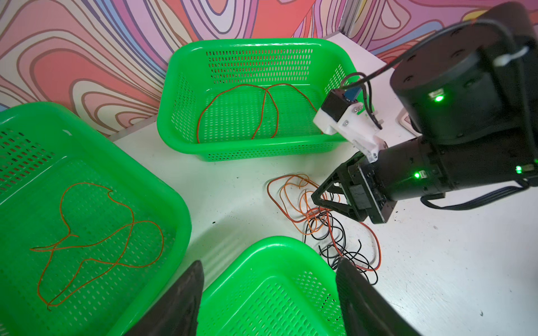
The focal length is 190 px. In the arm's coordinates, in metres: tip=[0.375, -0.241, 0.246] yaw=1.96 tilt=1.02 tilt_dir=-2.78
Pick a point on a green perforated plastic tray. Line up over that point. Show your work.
Green perforated plastic tray: pixel (273, 294)
Going straight down, the gripper lands at: (261, 284)
Gap right in the image ≈ 0.018 m
Gap up in the image ≈ -0.013 m
Image right, in the arm's axes = (cos(yaw), sin(yaw)) = (cos(1.96), sin(1.96)) = (-0.379, 0.925)
Image up, in the arm's axes = (-sin(yaw), cos(yaw)) = (-0.925, -0.379)
Move = gap right × image right + gap up × image up = 0.018 × (-0.379, 0.925) + (-0.013) × (-0.925, -0.379) = (0.005, 0.022) m
Target = tip + move = (0.375, -0.241) + (0.005, 0.022) = (0.380, -0.219) m
Distance to move = √(0.005² + 0.022²) = 0.023 m
Lined up before the move (within 0.02 m)? 0.023 ≥ 0.02, so no
